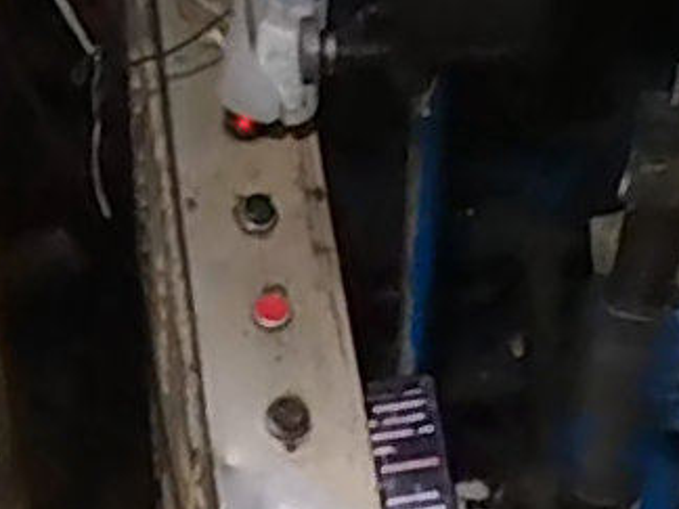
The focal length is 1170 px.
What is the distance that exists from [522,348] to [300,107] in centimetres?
42.1

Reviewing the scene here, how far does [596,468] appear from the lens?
984 mm

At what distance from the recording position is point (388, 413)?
1.000 metres

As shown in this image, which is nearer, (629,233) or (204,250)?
(629,233)

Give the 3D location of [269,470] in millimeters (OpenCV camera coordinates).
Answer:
(-54, 168, 916)

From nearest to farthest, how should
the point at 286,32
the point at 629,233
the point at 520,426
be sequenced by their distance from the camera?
the point at 629,233, the point at 286,32, the point at 520,426

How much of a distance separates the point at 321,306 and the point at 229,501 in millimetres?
176

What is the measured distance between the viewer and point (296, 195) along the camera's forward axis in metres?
0.997

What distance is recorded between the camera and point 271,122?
3.224ft

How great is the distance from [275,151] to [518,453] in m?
0.527

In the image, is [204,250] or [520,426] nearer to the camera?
[204,250]

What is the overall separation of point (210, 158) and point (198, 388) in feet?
0.629

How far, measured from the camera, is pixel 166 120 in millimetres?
1016

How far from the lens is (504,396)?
1.292 metres

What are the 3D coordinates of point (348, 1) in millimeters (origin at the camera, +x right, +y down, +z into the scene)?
(8, -208, 960)

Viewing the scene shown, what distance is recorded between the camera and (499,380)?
126.5 centimetres

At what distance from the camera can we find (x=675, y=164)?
31.72 inches

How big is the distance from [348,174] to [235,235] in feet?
1.010

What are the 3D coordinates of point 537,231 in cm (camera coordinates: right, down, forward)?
(19.2, -2.2, 112.8)

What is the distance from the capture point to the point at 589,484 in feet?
3.235

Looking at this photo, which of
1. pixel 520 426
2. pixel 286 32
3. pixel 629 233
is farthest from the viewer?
pixel 520 426

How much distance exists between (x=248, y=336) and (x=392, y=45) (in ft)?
0.856

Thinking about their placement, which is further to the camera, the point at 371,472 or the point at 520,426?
the point at 520,426
